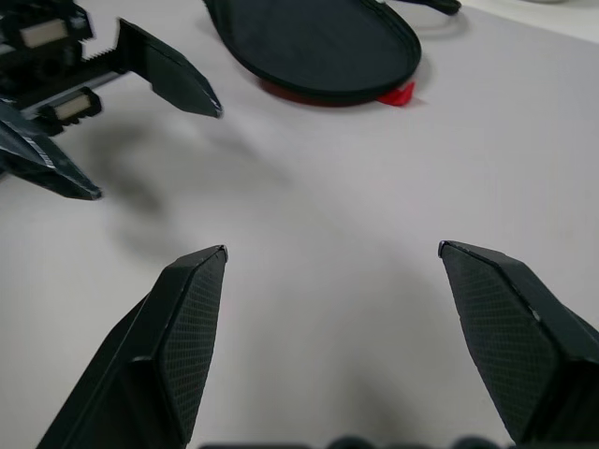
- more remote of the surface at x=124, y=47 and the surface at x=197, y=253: the surface at x=124, y=47
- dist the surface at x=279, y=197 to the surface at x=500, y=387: 16.1 cm
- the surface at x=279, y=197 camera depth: 21.8 cm
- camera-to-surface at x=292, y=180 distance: 22.9 cm
